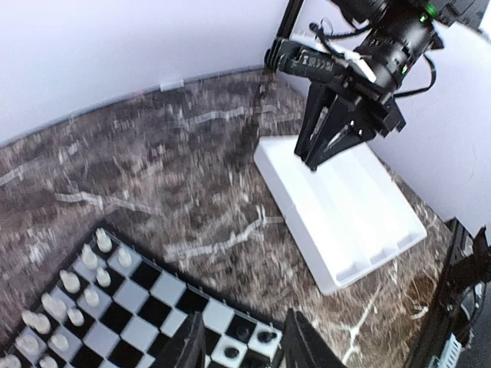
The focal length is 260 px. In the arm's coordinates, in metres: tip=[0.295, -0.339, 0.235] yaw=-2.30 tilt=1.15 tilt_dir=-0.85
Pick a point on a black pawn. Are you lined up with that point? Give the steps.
Black pawn: at (231, 352)
Where the gripper would land if it went straight down: (194, 356)
Gap right in the image ~ 0.039 m
Gap up in the image ~ 0.007 m
Image right, in the arm's axes = (cos(yaw), sin(yaw)) = (cos(-2.30), sin(-2.30)) = (-0.666, -0.746)
Image up, in the arm's axes = (-sin(yaw), cos(yaw)) = (0.746, -0.666)
Move = gap right * image right + gap up * image up = 0.039 * (-0.666, -0.746) + 0.007 * (0.746, -0.666) = (-0.021, -0.034) m
Goal = tip + move = (0.295, -0.339) + (-0.021, -0.034) = (0.274, -0.373) m
Distance to move = sqrt((-0.021)**2 + (-0.034)**2) = 0.040 m
Lined up (within 0.02 m)? 0.040 >= 0.02, so no
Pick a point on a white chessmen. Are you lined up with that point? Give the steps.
White chessmen: at (70, 280)
Where the gripper would land if it went straight down: (194, 356)
Gap right in the image ~ -0.152 m
Gap up in the image ~ 0.060 m
Image right, in the arm's axes = (cos(yaw), sin(yaw)) = (cos(-2.30), sin(-2.30)) = (-0.666, -0.746)
Image up, in the arm's axes = (-sin(yaw), cos(yaw)) = (0.746, -0.666)
Move = gap right * image right + gap up * image up = -0.152 * (-0.666, -0.746) + 0.060 * (0.746, -0.666) = (0.146, 0.073) m
Goal = tip + move = (0.295, -0.339) + (0.146, 0.073) = (0.441, -0.266) m
Distance to move = sqrt(0.146**2 + 0.073**2) = 0.163 m
Lined up (within 0.02 m)? 0.163 >= 0.02, so no
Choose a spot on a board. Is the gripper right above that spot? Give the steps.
Board: at (149, 298)
Where the gripper would land if it went straight down: (194, 356)
Gap right in the image ~ -0.058 m
Gap up in the image ~ 0.060 m
Image right, in the arm's axes = (cos(yaw), sin(yaw)) = (cos(-2.30), sin(-2.30)) = (-0.666, -0.746)
Image up, in the arm's axes = (-sin(yaw), cos(yaw)) = (0.746, -0.666)
Move = gap right * image right + gap up * image up = -0.058 * (-0.666, -0.746) + 0.060 * (0.746, -0.666) = (0.083, 0.003) m
Goal = tip + move = (0.295, -0.339) + (0.083, 0.003) = (0.378, -0.336) m
Distance to move = sqrt(0.083**2 + 0.003**2) = 0.083 m
Lined up (within 0.02 m)? 0.083 >= 0.02, so no
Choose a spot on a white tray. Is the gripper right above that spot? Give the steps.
White tray: at (350, 220)
Where the gripper would land if it went straight down: (194, 356)
Gap right in the image ~ 0.253 m
Gap up in the image ~ 0.221 m
Image right, in the arm's axes = (cos(yaw), sin(yaw)) = (cos(-2.30), sin(-2.30)) = (-0.666, -0.746)
Image up, in the arm's axes = (-sin(yaw), cos(yaw)) = (0.746, -0.666)
Move = gap right * image right + gap up * image up = 0.253 * (-0.666, -0.746) + 0.221 * (0.746, -0.666) = (-0.004, -0.336) m
Goal = tip + move = (0.295, -0.339) + (-0.004, -0.336) = (0.291, -0.675) m
Distance to move = sqrt((-0.004)**2 + (-0.336)**2) = 0.336 m
Lined up (within 0.02 m)? 0.336 >= 0.02, so no
